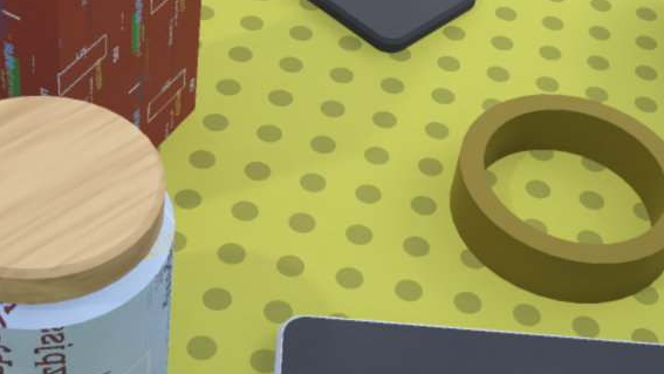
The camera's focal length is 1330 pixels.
Prompt: Where along the depth axis is the point at (x=16, y=325), counting from the camera? Roughly is fine. Tell me briefly.
Response: 15 inches.

Prompt: how much behind the jar at (x=39, y=273) is the point at (x=588, y=369)
Roughly is fine. Tell me briefly.
Response: 5 inches, approximately.

Prompt: Is the point at (x=335, y=331) at a shallower depth than the point at (x=109, y=303)?
Response: no

Prompt: Estimate the distance that separates the jar at (x=39, y=273) and the point at (x=335, y=331). Roughly is fine. Tell me briefly.
Response: My estimate is 6 inches.

Prompt: What's the depth to the point at (x=164, y=205)? Roughly is fine. Tell me briefly.
Response: It's roughly 16 inches from the lens.

Prompt: Tell me how far into the scene the point at (x=68, y=330) sits, measured from the camera. Roughly is fine. Tell me briefly.
Response: 15 inches.

Prompt: In this picture, how far from the camera is the point at (x=621, y=172)? Roughly is fine. Tell me briefly.
Response: Looks like 22 inches.

